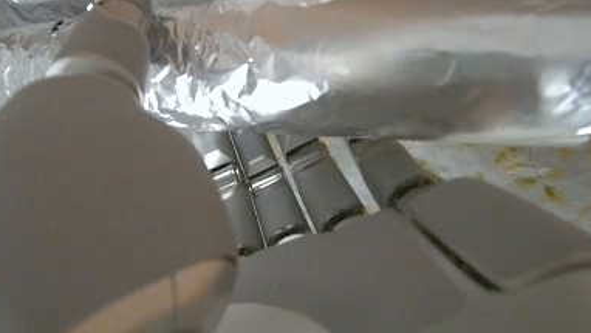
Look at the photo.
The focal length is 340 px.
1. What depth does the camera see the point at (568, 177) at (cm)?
37.8 cm
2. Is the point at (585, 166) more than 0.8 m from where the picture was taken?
nope
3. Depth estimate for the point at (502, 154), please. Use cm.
40.8 cm
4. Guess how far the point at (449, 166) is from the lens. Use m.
0.419 m
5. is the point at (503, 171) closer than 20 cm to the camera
nope
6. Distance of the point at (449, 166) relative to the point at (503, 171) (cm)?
5.0 cm
